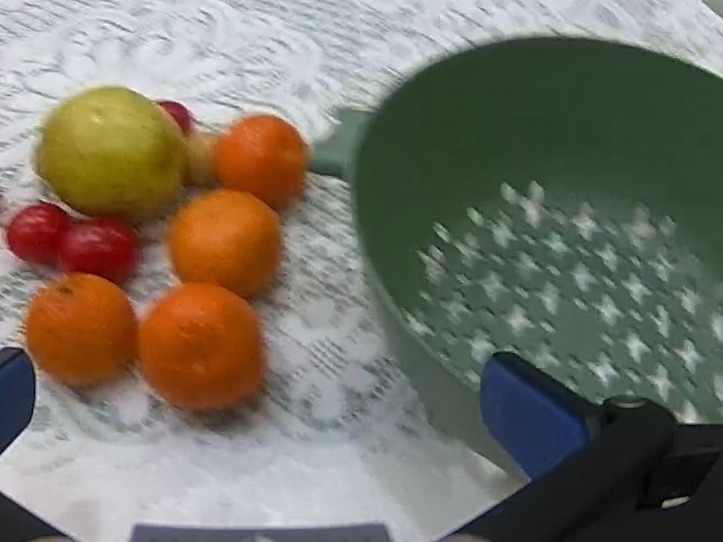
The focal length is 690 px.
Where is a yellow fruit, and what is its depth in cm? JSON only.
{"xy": [109, 151], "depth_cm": 29.2}
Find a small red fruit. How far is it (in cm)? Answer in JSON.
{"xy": [37, 230], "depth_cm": 30.0}
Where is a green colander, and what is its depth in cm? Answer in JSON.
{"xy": [595, 209], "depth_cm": 30.2}
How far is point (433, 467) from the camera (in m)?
0.228
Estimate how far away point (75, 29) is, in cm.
47.8
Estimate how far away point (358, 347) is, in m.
0.268
